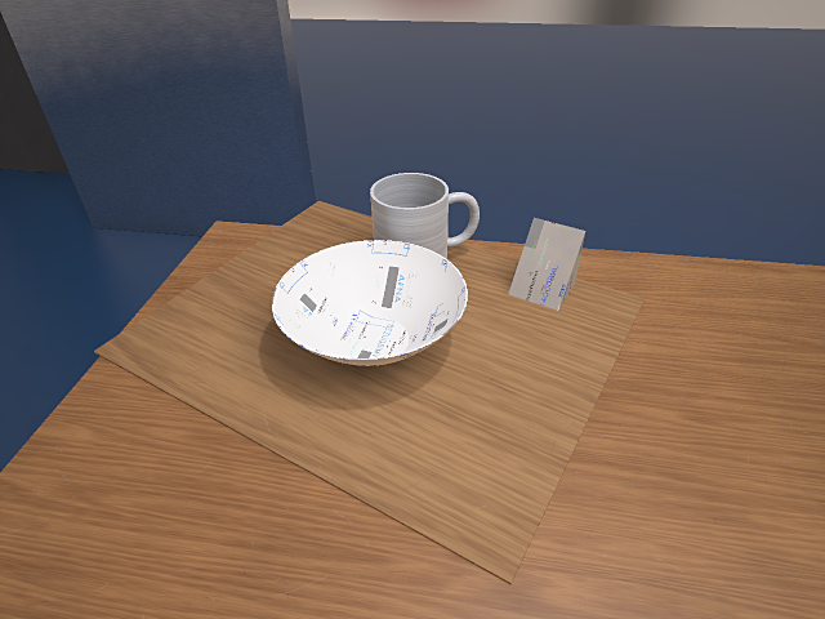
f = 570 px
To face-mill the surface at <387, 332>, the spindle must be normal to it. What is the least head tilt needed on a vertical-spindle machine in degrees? 0 deg
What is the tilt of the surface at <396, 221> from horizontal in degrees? 90 deg
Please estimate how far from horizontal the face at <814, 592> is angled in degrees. 0 deg
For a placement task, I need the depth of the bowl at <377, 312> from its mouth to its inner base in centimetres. 5.5 centimeters
